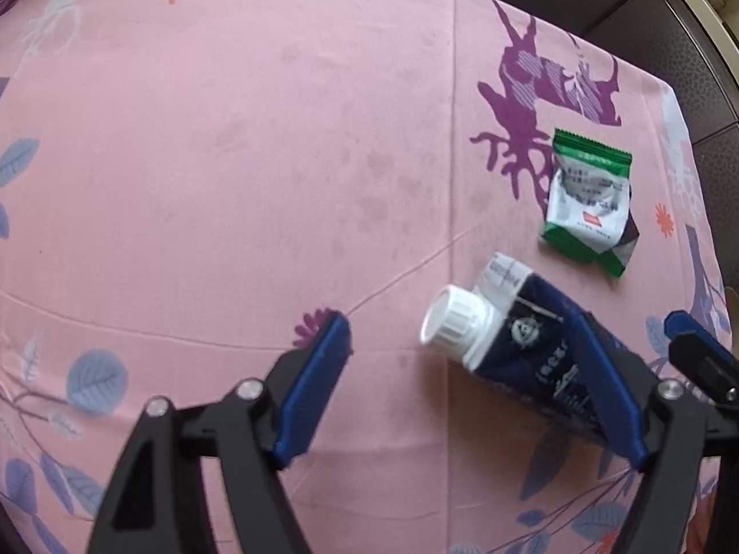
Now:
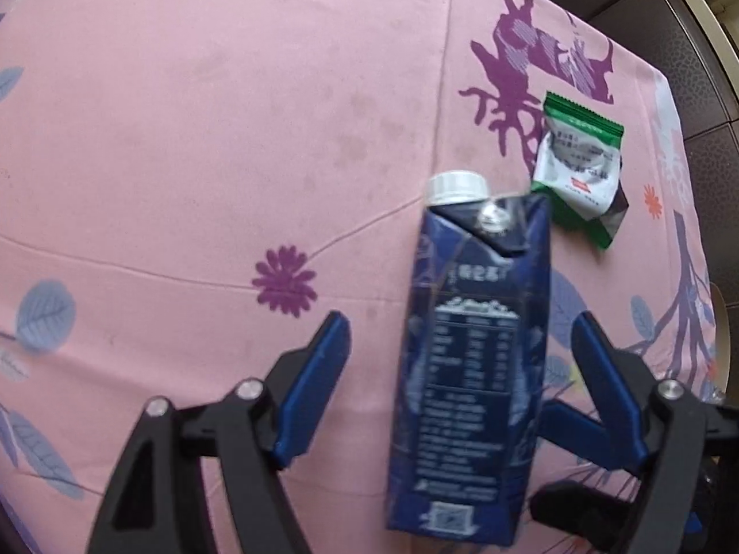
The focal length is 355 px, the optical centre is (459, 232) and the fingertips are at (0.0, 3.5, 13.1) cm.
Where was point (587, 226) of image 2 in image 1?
[600, 258]
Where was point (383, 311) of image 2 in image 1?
[414, 359]
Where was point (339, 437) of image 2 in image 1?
[378, 471]
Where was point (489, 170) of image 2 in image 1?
[504, 214]
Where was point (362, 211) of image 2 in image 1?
[389, 269]
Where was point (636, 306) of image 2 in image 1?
[651, 326]
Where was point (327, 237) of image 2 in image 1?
[358, 297]
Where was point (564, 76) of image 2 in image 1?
[571, 105]
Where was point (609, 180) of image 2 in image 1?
[620, 210]
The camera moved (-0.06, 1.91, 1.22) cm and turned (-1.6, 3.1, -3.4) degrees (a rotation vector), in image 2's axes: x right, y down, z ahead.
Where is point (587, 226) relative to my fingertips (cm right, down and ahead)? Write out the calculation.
In image 1: (600, 258)
Lens distortion: too large to triangulate
Depth ≈ 21.2 cm
Right of the camera ≈ 8.0 cm
Down from the camera ≈ -0.4 cm
From the fingertips = (right, down, depth) - fingertips = (8.0, -0.4, 21.2) - (0.0, 3.5, 13.1) = (8.0, -3.9, 8.1) cm
Between the fingers? no
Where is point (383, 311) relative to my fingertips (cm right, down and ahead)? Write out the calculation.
In image 1: (414, 359)
Lens distortion: too large to triangulate
Depth ≈ 14.0 cm
Right of the camera = (x - centre x) * depth / focal length = (383 - 459) * 14.0 / 355 = -3.0 cm
Down from the camera = (y - centre y) * depth / focal length = (311 - 232) * 14.0 / 355 = 3.1 cm
From the fingertips = (right, down, depth) - fingertips = (-3.0, 3.1, 14.0) - (0.0, 3.5, 13.1) = (-3.0, -0.4, 0.9) cm
Between the fingers? maybe
